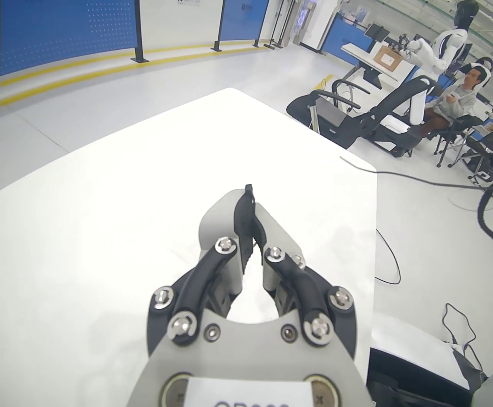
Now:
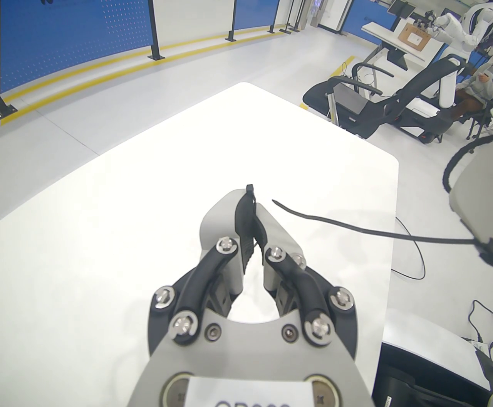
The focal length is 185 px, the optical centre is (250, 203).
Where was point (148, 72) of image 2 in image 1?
[130, 74]
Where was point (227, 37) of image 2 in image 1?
[213, 47]
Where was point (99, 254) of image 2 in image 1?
[73, 257]
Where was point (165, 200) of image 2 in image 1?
[150, 200]
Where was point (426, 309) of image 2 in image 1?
[403, 313]
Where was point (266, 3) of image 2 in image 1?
[252, 18]
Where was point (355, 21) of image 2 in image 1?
[334, 42]
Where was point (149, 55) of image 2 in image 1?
[132, 57]
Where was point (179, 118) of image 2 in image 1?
[165, 118]
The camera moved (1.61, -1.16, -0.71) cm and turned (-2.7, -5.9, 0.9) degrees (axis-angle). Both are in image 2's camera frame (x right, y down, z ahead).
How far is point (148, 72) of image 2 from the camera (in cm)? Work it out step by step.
Same point in image 1: (130, 74)
Lens distortion: too large to triangulate
Depth by eye ≈ 179.6 cm
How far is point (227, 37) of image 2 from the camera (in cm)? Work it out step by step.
Same point in image 1: (213, 47)
Lens distortion: too large to triangulate
Depth by eye ≈ 265.2 cm
